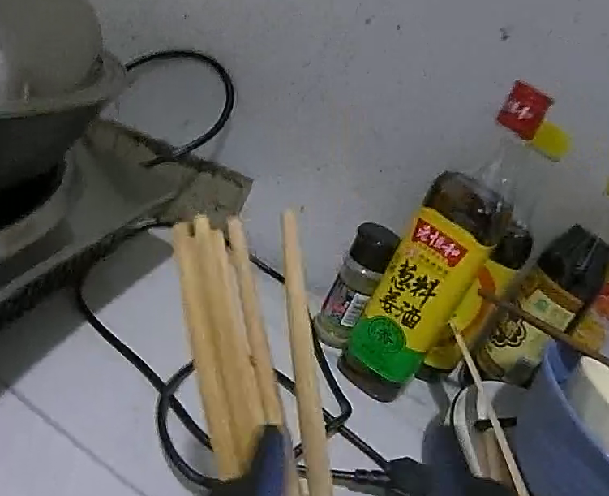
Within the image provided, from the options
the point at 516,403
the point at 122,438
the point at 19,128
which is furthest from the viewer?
the point at 516,403

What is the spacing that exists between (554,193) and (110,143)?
17.28 inches

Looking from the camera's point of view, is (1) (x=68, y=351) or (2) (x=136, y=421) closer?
(2) (x=136, y=421)

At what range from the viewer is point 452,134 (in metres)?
0.425

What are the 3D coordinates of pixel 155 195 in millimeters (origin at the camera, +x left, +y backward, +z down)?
(115, -373, -42)

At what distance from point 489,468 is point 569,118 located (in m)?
0.306

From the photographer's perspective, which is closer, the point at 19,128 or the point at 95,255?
the point at 19,128

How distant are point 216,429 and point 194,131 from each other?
40.4 centimetres

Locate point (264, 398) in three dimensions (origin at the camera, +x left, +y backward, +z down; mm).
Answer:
(11, -123, 38)

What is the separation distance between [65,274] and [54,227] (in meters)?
0.067

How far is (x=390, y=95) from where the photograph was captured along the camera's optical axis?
1.400 ft

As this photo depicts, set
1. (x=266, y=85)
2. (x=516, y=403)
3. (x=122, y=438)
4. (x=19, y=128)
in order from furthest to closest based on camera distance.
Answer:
(x=266, y=85) → (x=516, y=403) → (x=122, y=438) → (x=19, y=128)

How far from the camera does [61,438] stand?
247 millimetres

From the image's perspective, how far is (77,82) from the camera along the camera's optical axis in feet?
0.819

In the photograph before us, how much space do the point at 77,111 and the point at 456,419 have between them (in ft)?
1.012

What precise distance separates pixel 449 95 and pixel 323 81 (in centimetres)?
11.2

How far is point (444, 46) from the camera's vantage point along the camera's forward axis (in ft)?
1.312

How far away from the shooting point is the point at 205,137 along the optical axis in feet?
1.453

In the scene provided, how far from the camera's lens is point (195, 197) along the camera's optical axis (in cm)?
49.2

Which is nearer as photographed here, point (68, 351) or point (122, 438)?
point (122, 438)

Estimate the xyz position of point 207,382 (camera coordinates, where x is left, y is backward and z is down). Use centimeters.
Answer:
(2.5, -12.0, 3.3)

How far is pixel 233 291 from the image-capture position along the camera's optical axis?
12.7cm

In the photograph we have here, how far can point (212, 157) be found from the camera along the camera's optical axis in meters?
0.486
